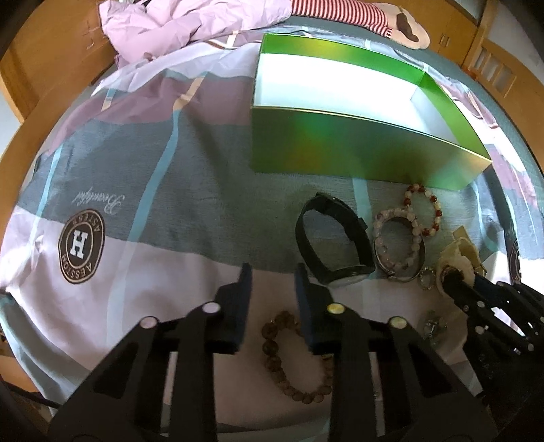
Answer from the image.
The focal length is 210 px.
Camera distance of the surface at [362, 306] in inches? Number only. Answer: 5.5
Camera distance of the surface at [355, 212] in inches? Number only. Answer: 6.8
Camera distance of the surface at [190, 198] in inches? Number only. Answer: 6.8
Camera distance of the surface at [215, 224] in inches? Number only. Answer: 6.4
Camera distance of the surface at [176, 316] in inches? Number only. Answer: 5.1
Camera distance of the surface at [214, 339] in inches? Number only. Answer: 2.5
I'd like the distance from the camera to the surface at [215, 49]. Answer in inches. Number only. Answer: 12.3
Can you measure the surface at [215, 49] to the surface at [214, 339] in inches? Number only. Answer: 18.4
